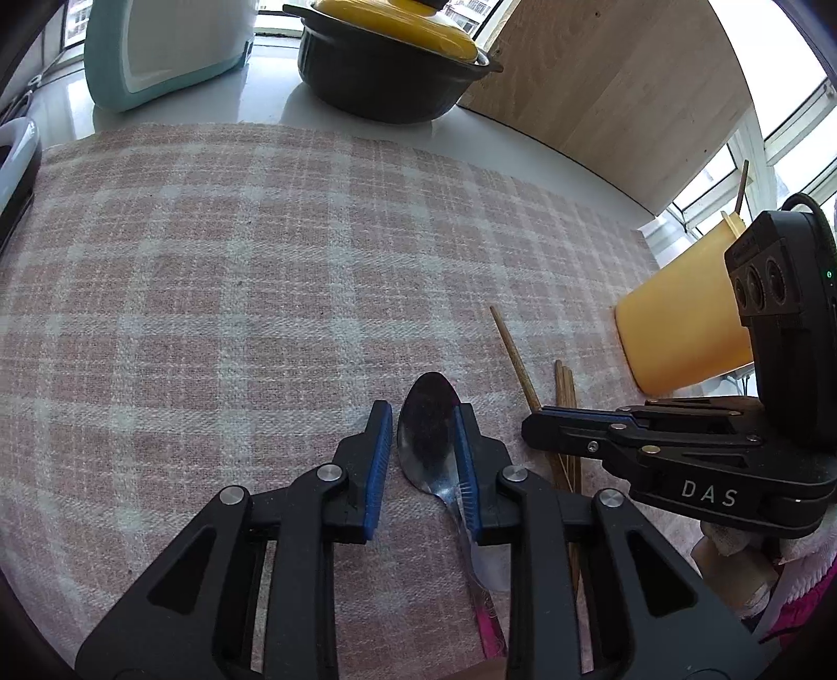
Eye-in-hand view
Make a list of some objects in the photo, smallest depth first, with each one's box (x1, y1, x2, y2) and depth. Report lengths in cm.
1. metal spoon: [397, 372, 507, 659], 12.6 cm
2. black pot: [282, 5, 502, 123], 16.8 cm

